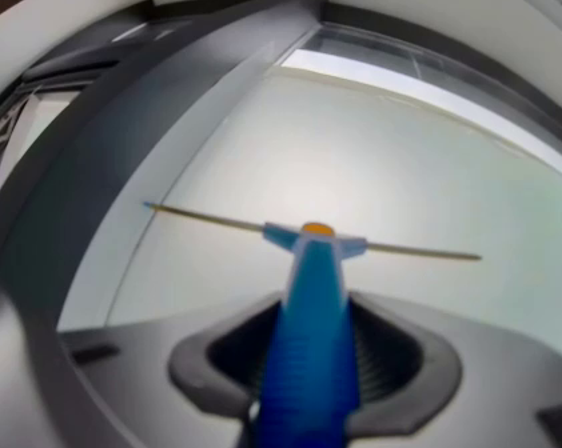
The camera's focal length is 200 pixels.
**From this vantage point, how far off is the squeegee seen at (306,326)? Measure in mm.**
82 mm

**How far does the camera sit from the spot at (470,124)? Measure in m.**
0.259 m

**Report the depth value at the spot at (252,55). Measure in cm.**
26.6 cm

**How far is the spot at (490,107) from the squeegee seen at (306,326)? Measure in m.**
0.821 m

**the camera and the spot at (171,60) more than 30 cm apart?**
no

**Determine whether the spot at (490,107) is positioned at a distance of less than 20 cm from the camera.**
no

